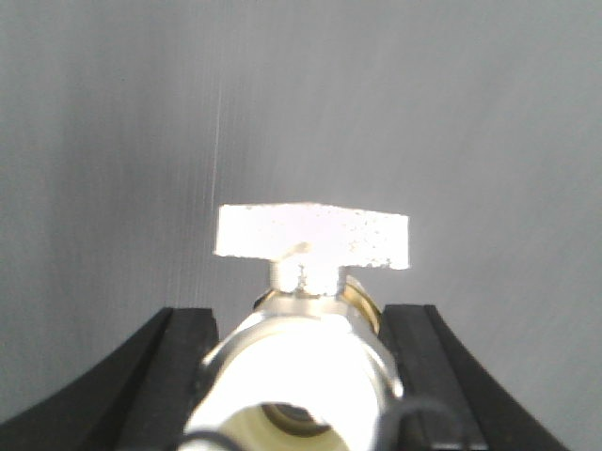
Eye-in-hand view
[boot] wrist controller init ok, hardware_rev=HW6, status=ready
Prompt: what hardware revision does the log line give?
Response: the log gives the hardware revision as HW6.

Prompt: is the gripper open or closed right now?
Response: closed around a shiny metal piece

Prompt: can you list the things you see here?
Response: a shiny metal fitting with a flat handle, dark gripper fingers and a grey surface.

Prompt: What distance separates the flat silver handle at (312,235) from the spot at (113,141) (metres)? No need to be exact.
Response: Somewhere around 0.21m.

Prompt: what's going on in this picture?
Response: a dark gripper is holding a shiny metal fitting with a flat silver handle over a plain grey surface.

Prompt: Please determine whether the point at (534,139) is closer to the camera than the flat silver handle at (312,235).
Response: No

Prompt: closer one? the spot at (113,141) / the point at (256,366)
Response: The point at (256,366) is closer.

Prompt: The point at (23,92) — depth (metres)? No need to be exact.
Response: 0.28m from the camera.

